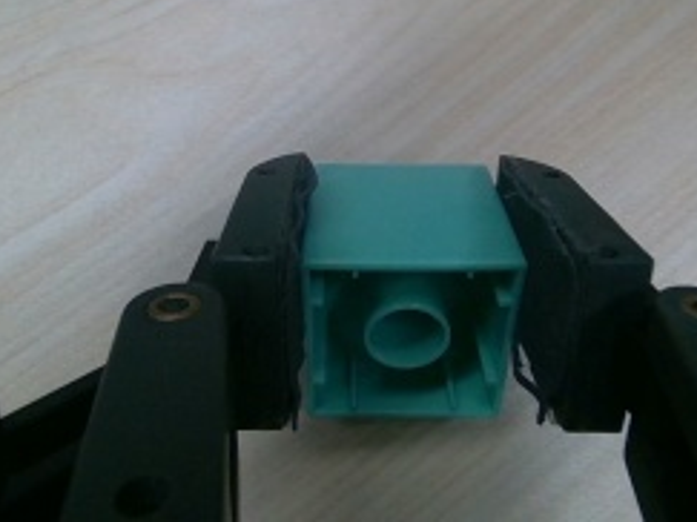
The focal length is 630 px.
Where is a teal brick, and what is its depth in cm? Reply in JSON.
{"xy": [408, 296], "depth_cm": 7.9}
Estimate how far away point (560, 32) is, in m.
0.133
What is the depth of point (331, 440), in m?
0.109
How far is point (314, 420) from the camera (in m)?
0.110
